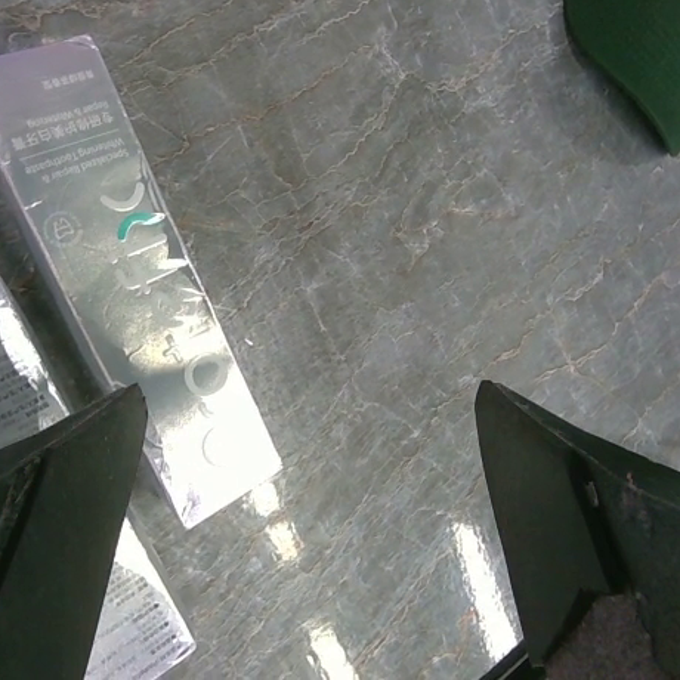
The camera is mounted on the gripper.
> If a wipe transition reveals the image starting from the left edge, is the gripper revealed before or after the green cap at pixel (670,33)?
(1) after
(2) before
(2) before
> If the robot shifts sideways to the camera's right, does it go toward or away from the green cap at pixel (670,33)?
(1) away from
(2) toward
(2) toward
